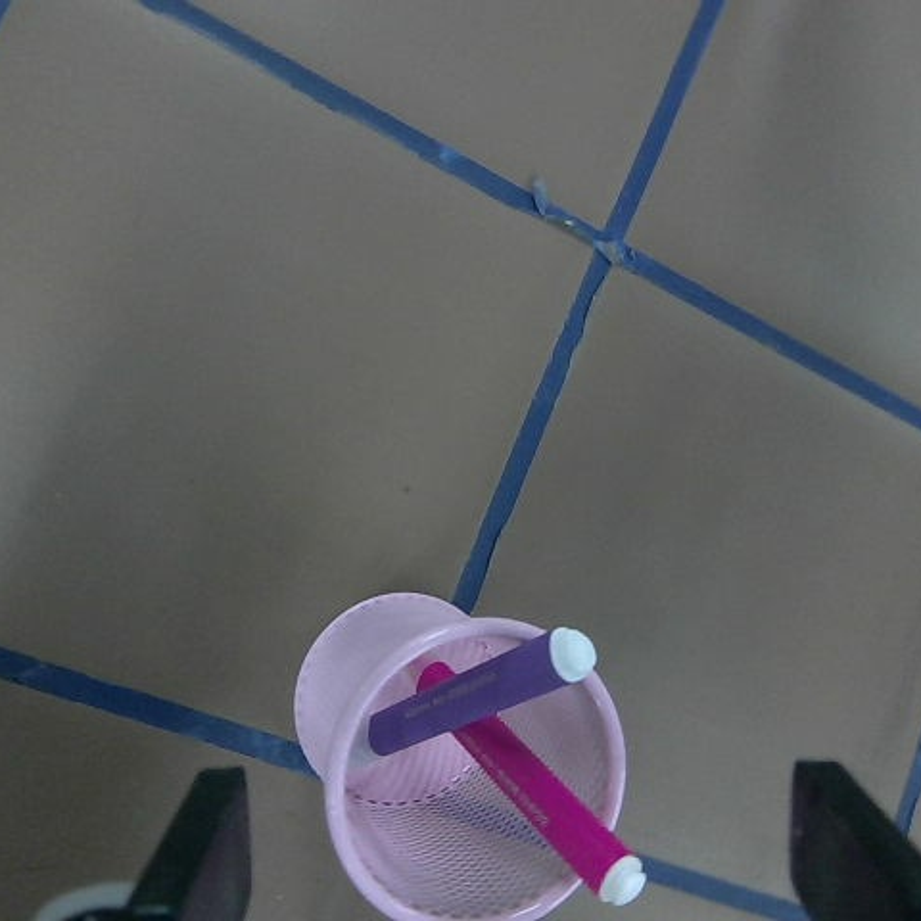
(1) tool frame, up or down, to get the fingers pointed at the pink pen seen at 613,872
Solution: Down.
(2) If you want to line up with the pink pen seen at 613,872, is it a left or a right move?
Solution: Right.
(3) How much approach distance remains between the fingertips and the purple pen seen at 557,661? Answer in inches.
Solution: Approx. 3.3 in.
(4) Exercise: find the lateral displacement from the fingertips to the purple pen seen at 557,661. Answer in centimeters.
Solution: Right by 1.8 cm.
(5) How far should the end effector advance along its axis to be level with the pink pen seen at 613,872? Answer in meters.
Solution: Approx. 0.078 m.
